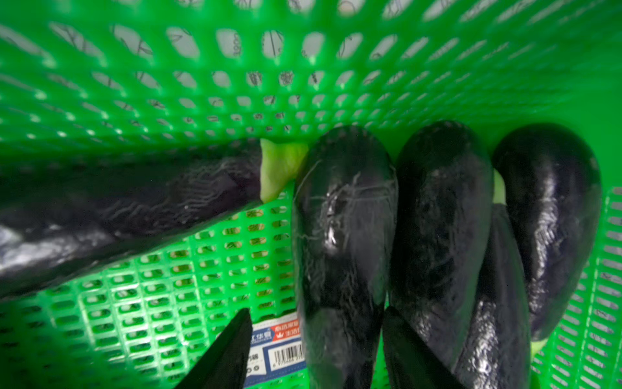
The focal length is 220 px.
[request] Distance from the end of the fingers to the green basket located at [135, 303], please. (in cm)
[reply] 8.3 centimetres
